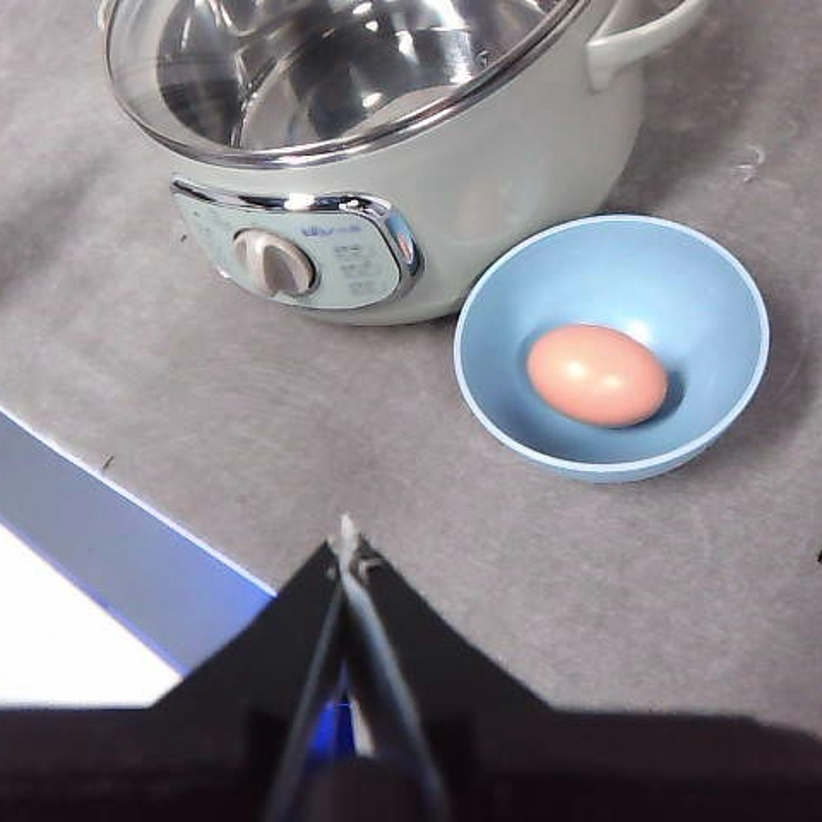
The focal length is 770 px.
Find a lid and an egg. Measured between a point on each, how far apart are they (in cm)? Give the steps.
Lid: pixel (233, 81), depth: about 43.1 cm
Egg: pixel (591, 372), depth: about 32.9 cm
Gap in the image plane: about 23.6 cm
Depth gap = 43.1 - 32.9 = 10.2 cm
Distance = sqrt(gap in the image plane^2 + depth gap^2) = sqrt(23.6^2 + 10.2^2) = 25.7 cm
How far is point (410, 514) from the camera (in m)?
0.36
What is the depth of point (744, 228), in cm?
37.9
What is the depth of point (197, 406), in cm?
42.9
